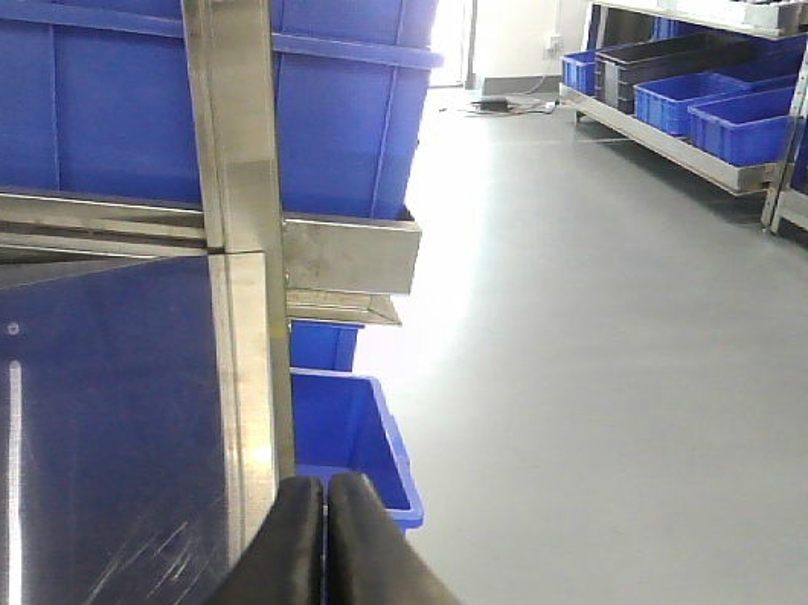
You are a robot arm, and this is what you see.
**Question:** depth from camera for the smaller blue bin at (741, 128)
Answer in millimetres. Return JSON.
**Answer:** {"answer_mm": 2613}

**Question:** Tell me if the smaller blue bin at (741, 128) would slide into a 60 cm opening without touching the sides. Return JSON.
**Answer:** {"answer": true}

